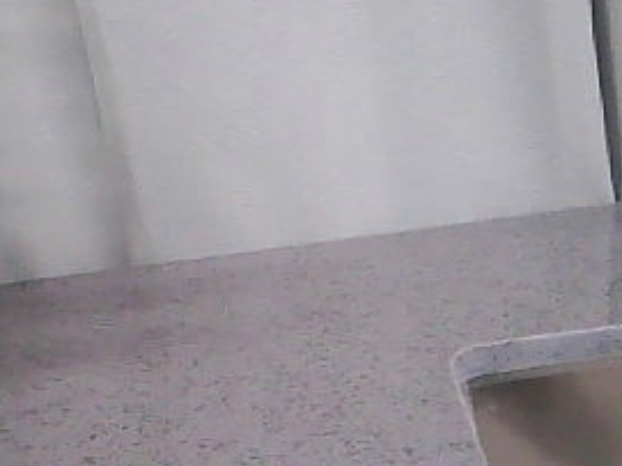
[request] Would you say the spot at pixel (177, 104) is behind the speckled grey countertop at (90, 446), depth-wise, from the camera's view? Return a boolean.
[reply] True
